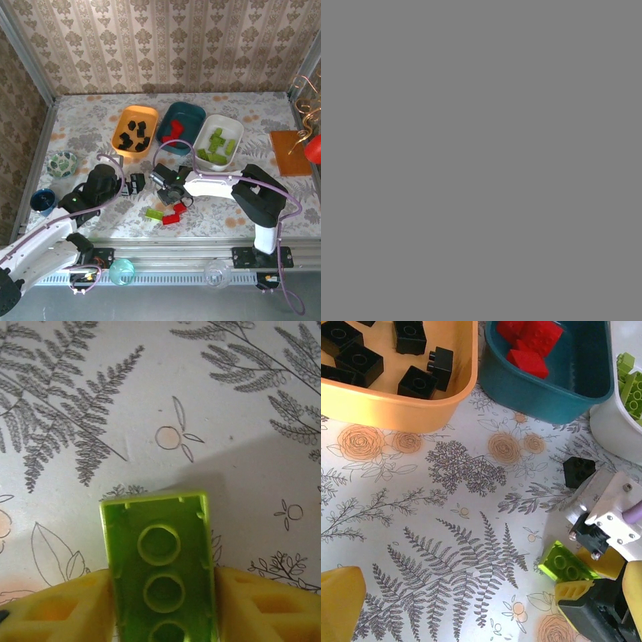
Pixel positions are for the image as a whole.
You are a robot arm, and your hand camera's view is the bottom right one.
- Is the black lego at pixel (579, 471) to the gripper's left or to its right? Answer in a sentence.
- That's right.
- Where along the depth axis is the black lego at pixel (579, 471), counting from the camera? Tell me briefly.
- Roughly 293mm.
